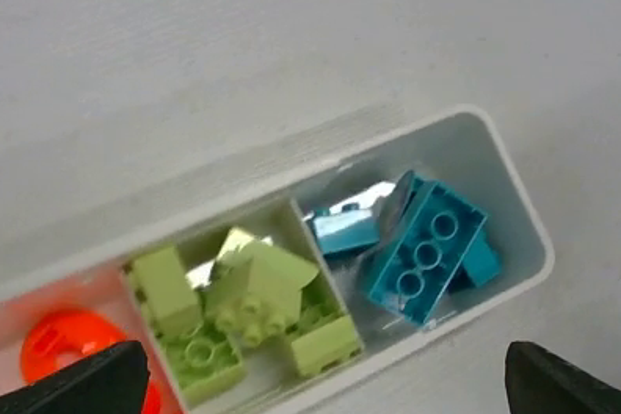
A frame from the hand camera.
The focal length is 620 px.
### How much left-right adjustment before the fingers are lined up with the tray at (x=530, y=217)? A rough figure will do.
Estimate: 9 centimetres to the right.

### From the tips of the fingers, how far forward along the approach axis is the tray at (x=530, y=217)? A rough figure will do.
Estimated 14 centimetres.

